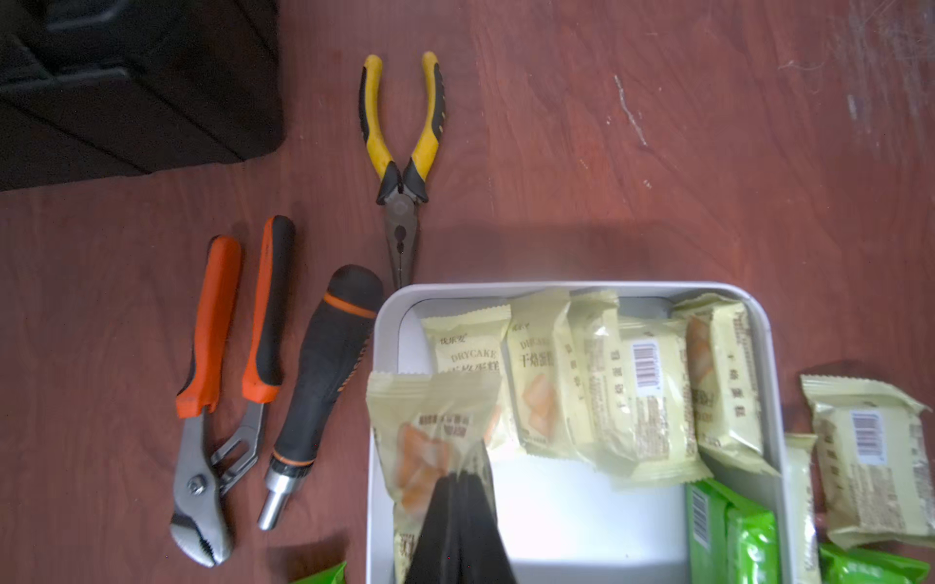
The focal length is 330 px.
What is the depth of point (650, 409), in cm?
17.2
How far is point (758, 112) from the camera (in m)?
0.223
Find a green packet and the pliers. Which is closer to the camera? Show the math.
Green packet: at (732, 528), depth ≈ 15.4 cm
Pliers: at (401, 197), depth ≈ 21.5 cm
Comparison: 15.4 < 21.5
Closer to the camera: green packet
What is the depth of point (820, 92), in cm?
22.2
